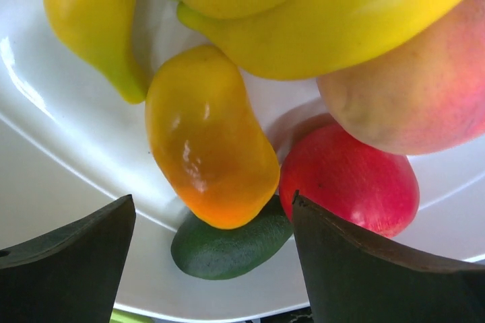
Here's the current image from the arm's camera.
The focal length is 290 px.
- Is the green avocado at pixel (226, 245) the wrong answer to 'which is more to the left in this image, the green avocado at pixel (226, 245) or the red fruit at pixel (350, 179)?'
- No
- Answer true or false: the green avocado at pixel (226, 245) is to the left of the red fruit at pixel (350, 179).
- True
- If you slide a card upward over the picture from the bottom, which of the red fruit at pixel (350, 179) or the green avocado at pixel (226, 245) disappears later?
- The red fruit
